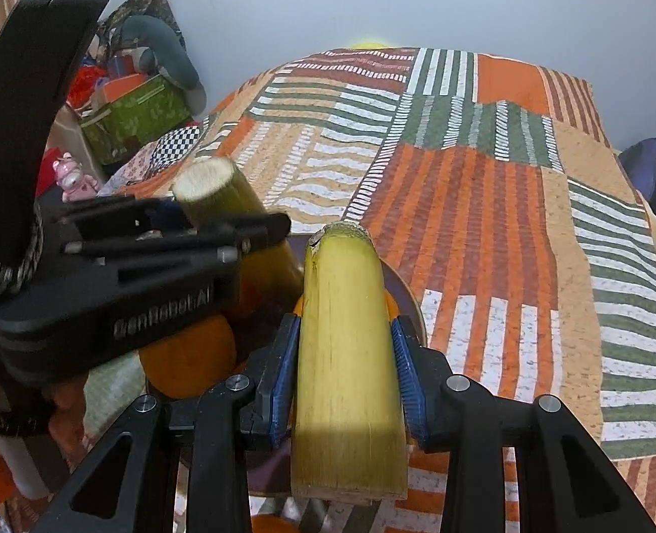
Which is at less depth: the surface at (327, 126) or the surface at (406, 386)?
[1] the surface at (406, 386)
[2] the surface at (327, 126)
1
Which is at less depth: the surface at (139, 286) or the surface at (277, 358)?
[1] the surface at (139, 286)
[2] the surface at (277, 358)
1
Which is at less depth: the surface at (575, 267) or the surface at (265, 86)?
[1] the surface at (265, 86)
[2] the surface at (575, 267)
2
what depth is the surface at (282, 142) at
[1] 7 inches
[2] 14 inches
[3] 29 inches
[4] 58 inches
2
